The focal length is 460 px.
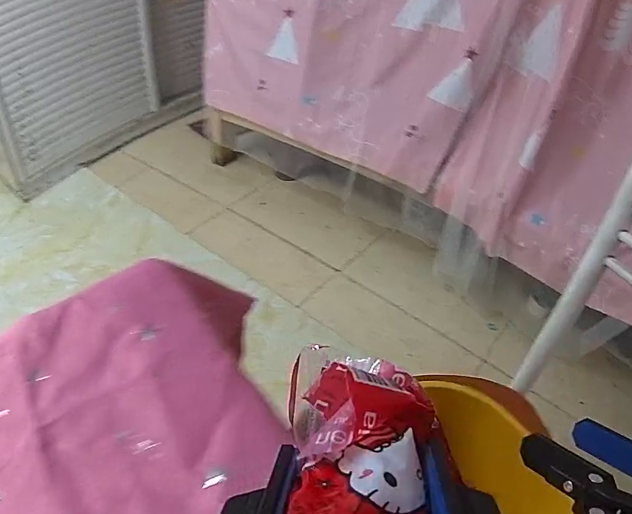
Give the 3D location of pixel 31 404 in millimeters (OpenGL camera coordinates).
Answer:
(-164, -73, -210)

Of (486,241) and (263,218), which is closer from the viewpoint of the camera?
(486,241)

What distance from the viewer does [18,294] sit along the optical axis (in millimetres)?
1307

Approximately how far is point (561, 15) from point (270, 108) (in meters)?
0.938

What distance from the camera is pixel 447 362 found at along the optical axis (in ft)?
3.754

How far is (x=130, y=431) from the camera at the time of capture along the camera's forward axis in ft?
0.671

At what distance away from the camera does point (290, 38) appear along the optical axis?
1.296 meters

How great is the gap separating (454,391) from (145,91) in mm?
2077

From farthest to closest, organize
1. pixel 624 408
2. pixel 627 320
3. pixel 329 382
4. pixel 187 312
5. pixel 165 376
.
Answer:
pixel 624 408 → pixel 627 320 → pixel 187 312 → pixel 165 376 → pixel 329 382

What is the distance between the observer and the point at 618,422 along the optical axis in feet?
3.228

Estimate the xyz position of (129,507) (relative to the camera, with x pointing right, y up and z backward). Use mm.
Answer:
(-91, -111, -175)

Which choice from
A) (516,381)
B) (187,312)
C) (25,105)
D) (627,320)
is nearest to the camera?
(187,312)

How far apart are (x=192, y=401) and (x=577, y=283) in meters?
0.464

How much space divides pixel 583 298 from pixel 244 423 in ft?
1.497

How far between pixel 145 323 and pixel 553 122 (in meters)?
1.013

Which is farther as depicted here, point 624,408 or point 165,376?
point 624,408

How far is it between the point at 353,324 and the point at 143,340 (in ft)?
3.341

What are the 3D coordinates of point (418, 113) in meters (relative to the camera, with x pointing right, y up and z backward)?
(0.267, 0.397, -1.167)

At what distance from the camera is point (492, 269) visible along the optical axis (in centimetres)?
118.5

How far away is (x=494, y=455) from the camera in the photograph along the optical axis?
0.352 m

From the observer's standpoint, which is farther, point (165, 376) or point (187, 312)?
point (187, 312)

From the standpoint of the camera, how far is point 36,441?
19.5 cm

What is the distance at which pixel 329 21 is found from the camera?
1212 mm
